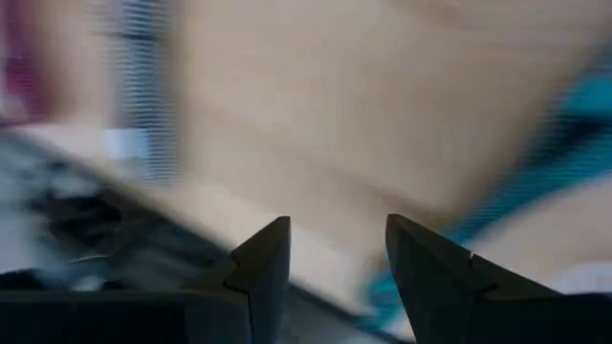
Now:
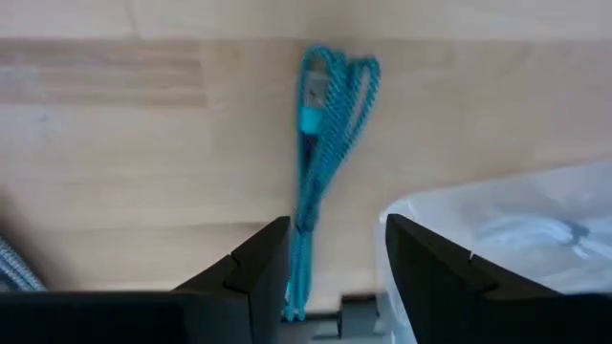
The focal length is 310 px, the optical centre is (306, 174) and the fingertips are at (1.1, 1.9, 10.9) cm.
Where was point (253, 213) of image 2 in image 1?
[413, 187]
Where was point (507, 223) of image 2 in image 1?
out of view
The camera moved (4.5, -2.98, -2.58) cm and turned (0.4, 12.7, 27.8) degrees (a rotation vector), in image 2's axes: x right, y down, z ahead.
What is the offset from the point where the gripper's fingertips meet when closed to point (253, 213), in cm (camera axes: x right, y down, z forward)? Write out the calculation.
Match in image 1: (413, 187)
Lens distortion: small
With the camera's turn undone = (413, 187) rotated by (-0.4, -12.7, -27.8) degrees = (338, 155)
Parallax in x = 338 - 253 = 85 px
Pixels from centre = 338 - 306 = 32 px
Depth = (focal length * move right - pixels from centre * move ahead) / parallax = (310 * 4.5 - 32 * (-2.58)) / 85 = (1395 - (-82.56)) / 85 = 1477.56 / 85 = 17.4 cm
Right of the camera = (x - centre x) * depth / focal length = (253 - 306) * 17.4 / 310 = -3.0 cm
Down from the camera = (y - centre y) * depth / focal length = (213 - 174) * 17.4 / 310 = 2.2 cm
From the fingertips = (right, down, depth) - fingertips = (-3.0, 2.2, 17.4) - (1.1, 1.9, 10.9) = (-4.1, 0.3, 6.5) cm
Between the fingers? no
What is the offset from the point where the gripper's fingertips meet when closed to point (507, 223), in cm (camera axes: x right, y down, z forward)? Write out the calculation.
Match in image 1: out of view, so can't triangulate
Depth: about 17.8 cm
Right of the camera = (x - centre x) * depth / focal length = (507 - 306) * 17.8 / 310 = 11.5 cm
Down from the camera = (y - centre y) * depth / focal length = (223 - 174) * 17.8 / 310 = 2.8 cm
From the fingertips = (right, down, depth) - fingertips = (11.5, 2.8, 17.8) - (1.1, 1.9, 10.9) = (10.4, 0.9, 6.9) cm
Between the fingers? no
